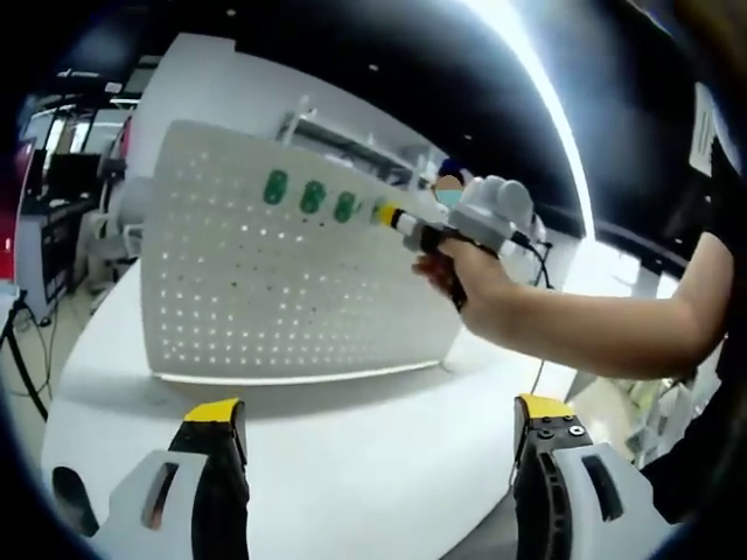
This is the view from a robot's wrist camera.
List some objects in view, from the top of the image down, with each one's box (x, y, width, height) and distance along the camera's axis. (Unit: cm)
metal shelf: [277, 97, 155, 93], 275.8 cm
white perforated pegboard: [141, 121, 319, 262], 30.7 cm
green oval piece: [263, 170, 25, 35], 27.7 cm
green oval piece: [300, 181, 26, 34], 30.9 cm
green oval piece: [334, 191, 22, 32], 34.2 cm

